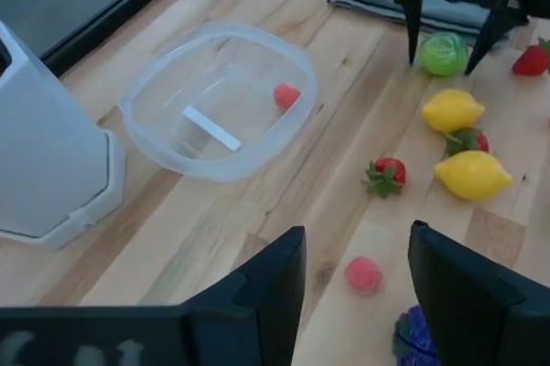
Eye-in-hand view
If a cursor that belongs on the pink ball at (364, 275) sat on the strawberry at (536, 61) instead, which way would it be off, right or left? Right
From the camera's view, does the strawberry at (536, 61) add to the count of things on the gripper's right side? Yes
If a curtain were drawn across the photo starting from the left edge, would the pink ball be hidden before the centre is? No
